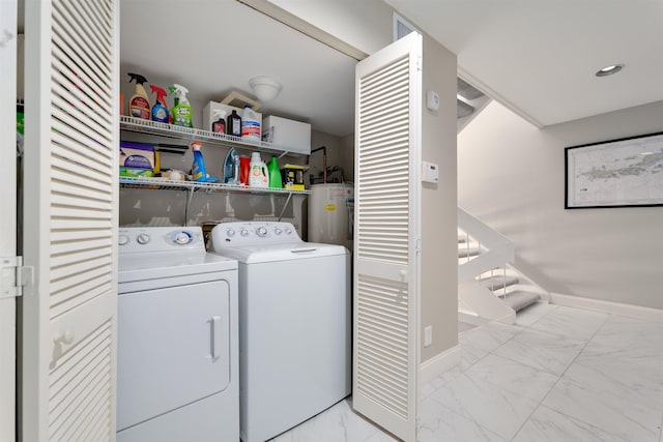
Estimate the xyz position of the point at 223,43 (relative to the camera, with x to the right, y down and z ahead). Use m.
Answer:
(-0.57, -0.93, 1.54)

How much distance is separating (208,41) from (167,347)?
1.48 meters

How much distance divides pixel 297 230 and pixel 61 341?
1914 millimetres

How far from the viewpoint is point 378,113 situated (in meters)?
1.53

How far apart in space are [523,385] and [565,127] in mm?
3292

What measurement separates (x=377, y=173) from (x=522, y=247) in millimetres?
3458

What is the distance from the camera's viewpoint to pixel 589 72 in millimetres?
2498

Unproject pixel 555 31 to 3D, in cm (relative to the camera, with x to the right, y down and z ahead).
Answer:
(148, -125, 193)

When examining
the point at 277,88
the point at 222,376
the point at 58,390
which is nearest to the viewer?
the point at 58,390

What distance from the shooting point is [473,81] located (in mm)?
2520

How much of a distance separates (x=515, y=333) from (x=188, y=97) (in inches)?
136

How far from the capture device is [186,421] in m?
1.22

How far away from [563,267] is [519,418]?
2.86 metres

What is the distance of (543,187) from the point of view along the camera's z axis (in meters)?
3.80

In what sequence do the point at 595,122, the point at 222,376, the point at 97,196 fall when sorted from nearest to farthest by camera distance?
1. the point at 97,196
2. the point at 222,376
3. the point at 595,122

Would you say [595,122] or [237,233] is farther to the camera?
[595,122]

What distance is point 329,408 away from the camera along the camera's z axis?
1681mm

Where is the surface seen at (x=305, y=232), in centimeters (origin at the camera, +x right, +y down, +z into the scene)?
(-24, 10, 266)

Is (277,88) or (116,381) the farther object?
(277,88)

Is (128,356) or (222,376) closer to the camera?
(128,356)

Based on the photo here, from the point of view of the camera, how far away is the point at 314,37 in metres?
1.46

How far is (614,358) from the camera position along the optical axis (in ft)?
7.36

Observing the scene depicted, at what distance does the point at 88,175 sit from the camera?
83cm
